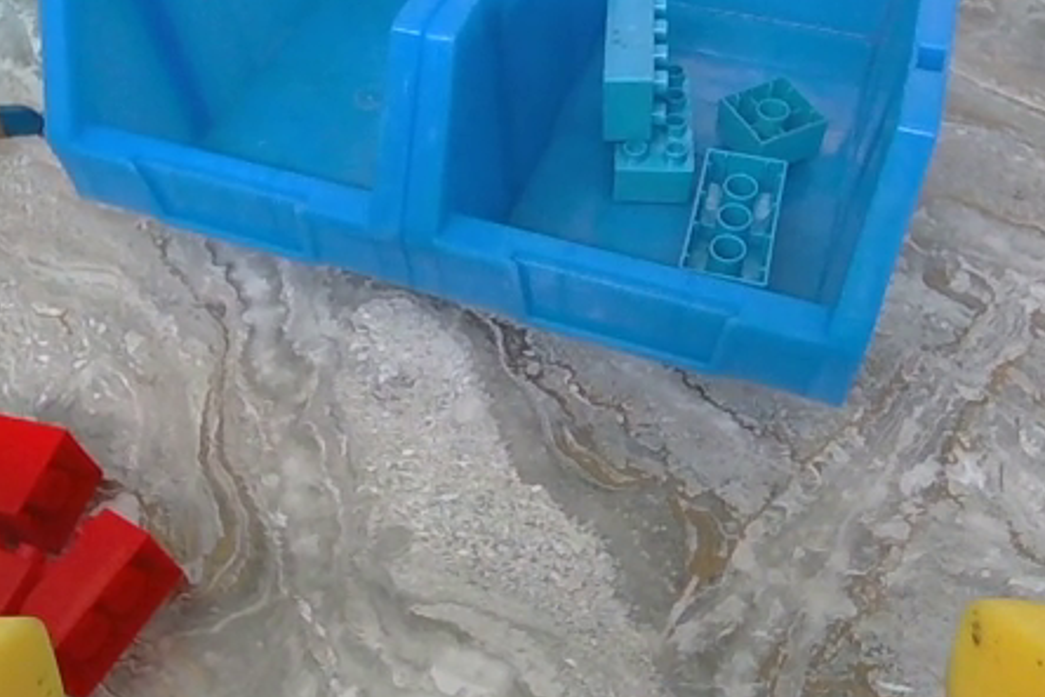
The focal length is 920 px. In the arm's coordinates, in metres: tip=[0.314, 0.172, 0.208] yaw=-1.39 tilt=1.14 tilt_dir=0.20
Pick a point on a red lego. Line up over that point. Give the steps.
Red lego: pixel (10, 474)
Where the gripper would land: below the image
Offset right in the image ≈ -0.166 m
Offset up in the image ≈ 0.115 m
Image right, in the arm's axes = (cos(yaw), sin(yaw)) = (cos(-1.39), sin(-1.39)) = (0.180, -0.984)
Image up, in the arm's axes = (-sin(yaw), cos(yaw)) = (0.984, 0.180)
Move = offset right × image right + offset up × image up = -0.166 × (0.180, -0.984) + 0.115 × (0.984, 0.180) = (0.083, 0.184) m
Target = tip + move = (0.314, 0.172) + (0.083, 0.184) = (0.397, 0.356) m
Distance to move = √(0.083² + 0.184²) = 0.202 m
Already lined up (within 0.02 m)? 0.202 ≥ 0.02, so no
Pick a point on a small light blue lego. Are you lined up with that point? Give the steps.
Small light blue lego: pixel (768, 121)
Where the gripper would land: below the image
Offset right in the image ≈ 0.104 m
Offset up in the image ≈ 0.264 m
Image right, in the arm's axes = (cos(yaw), sin(yaw)) = (cos(-1.39), sin(-1.39)) = (0.180, -0.984)
Image up, in the arm's axes = (-sin(yaw), cos(yaw)) = (0.984, 0.180)
Move = offset right × image right + offset up × image up = 0.104 × (0.180, -0.984) + 0.264 × (0.984, 0.180) = (0.278, -0.055) m
Target = tip + move = (0.314, 0.172) + (0.278, -0.055) = (0.592, 0.117) m
Distance to move = √(0.278² + (-0.055)²) = 0.283 m
Lined up (within 0.02 m)? 0.283 ≥ 0.02, so no
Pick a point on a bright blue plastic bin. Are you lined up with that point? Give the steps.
Bright blue plastic bin: pixel (325, 27)
Where the gripper would land: below the image
Offset right in the image ≈ -0.094 m
Offset up in the image ≈ 0.378 m
Image right, in the arm's axes = (cos(yaw), sin(yaw)) = (cos(-1.39), sin(-1.39)) = (0.180, -0.984)
Image up, in the arm's axes = (-sin(yaw), cos(yaw)) = (0.984, 0.180)
Move = offset right × image right + offset up × image up = -0.094 × (0.180, -0.984) + 0.378 × (0.984, 0.180) = (0.355, 0.161) m
Target = tip + move = (0.314, 0.172) + (0.355, 0.161) = (0.669, 0.333) m
Distance to move = √(0.355² + 0.161²) = 0.390 m
Lined up (within 0.02 m)? 0.390 ≥ 0.02, so no
